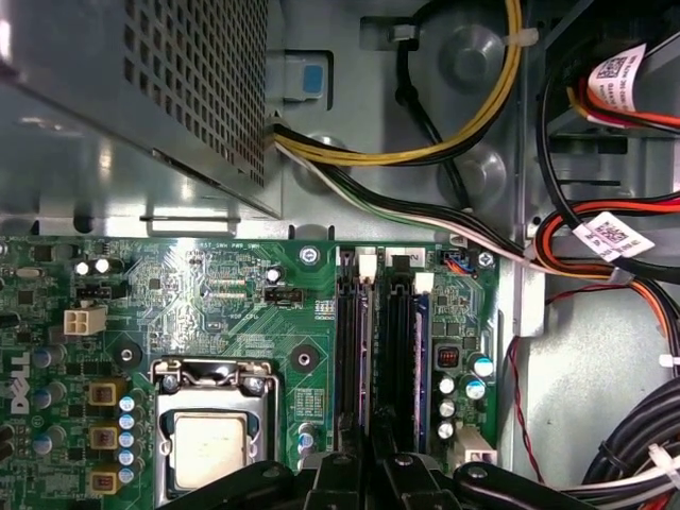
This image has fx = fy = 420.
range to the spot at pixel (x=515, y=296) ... 18.1 centimeters
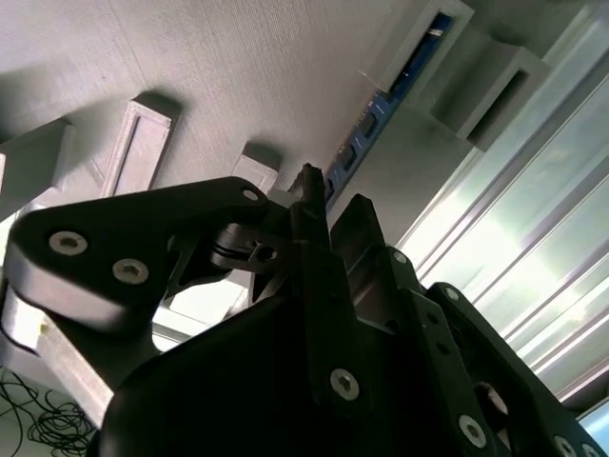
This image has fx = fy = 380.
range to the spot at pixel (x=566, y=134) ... 17.2 centimeters
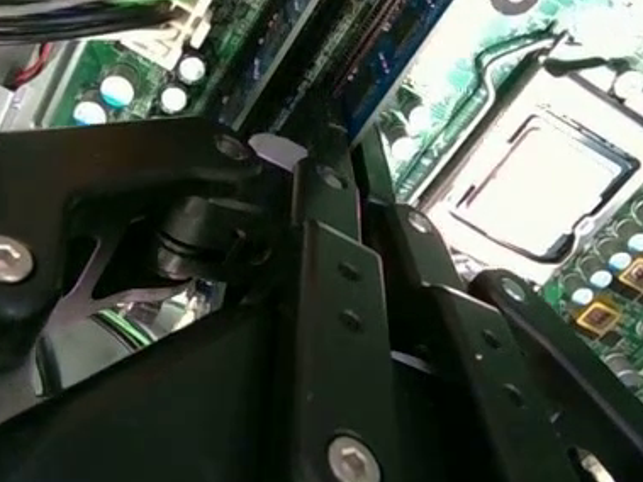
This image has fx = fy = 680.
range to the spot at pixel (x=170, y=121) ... 11.5 centimeters
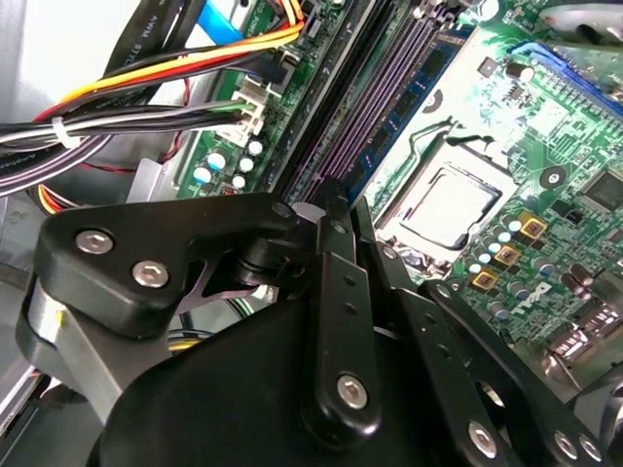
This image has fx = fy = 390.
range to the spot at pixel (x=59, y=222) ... 7.4 centimeters
